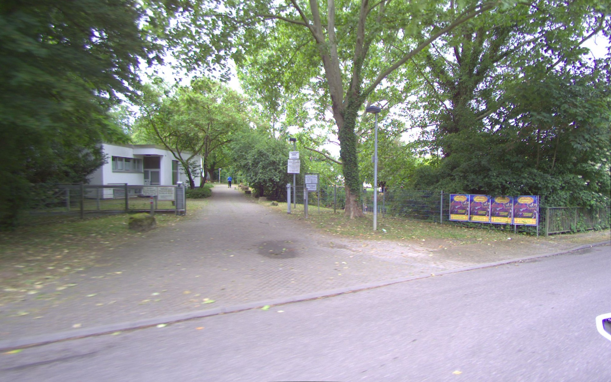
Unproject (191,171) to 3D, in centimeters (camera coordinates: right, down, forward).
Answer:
(-1209, -216, 3243)

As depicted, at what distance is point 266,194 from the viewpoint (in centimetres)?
2635

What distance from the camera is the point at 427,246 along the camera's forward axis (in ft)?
27.5

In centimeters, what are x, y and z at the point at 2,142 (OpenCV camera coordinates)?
(-799, -127, 821)

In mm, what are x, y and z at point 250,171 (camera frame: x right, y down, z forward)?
(-4195, -1551, 23093)

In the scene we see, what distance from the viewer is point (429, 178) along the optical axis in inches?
571

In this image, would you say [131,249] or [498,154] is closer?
[131,249]

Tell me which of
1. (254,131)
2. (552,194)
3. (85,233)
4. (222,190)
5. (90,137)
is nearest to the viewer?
(85,233)

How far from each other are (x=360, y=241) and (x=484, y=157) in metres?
6.96

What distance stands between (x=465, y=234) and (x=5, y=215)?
13.9m

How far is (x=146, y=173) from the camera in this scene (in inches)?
1091

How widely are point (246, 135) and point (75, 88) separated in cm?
2104

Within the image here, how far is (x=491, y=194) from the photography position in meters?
11.7

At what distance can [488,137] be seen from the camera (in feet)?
45.2

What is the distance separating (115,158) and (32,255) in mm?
21597

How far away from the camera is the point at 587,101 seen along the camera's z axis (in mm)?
9449

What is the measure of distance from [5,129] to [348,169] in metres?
10.3

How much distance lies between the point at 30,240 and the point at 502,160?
49.5 ft

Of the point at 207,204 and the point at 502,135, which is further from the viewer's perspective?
the point at 207,204

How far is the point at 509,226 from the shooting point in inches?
454

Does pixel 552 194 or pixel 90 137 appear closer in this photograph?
pixel 552 194

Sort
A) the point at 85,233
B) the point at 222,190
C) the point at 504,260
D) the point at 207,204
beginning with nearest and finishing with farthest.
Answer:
the point at 504,260 → the point at 85,233 → the point at 207,204 → the point at 222,190

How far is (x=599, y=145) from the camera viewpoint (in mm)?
11046
